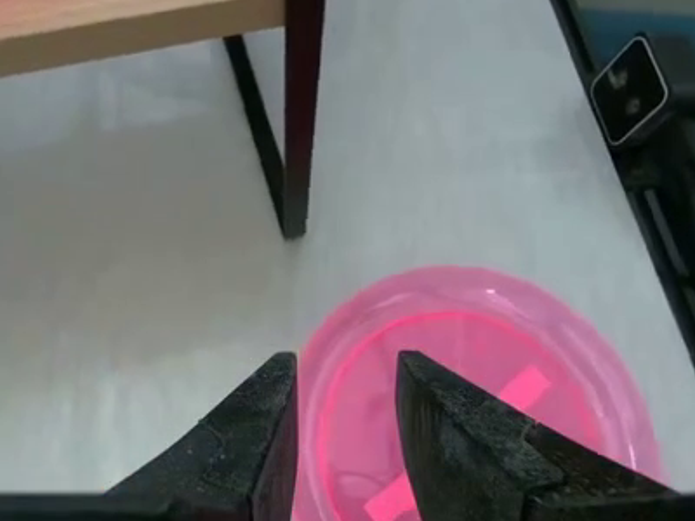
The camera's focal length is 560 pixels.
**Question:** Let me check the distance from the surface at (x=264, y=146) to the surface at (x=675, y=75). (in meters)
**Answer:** 0.208 meters

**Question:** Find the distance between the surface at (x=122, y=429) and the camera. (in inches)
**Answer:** 9.2 inches

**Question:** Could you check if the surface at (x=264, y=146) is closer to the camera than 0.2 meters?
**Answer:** no

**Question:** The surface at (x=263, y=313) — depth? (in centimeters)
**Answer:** 26.3 centimeters

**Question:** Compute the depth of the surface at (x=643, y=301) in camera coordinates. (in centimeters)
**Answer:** 29.5 centimeters

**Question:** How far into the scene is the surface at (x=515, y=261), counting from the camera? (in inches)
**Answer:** 11.6 inches

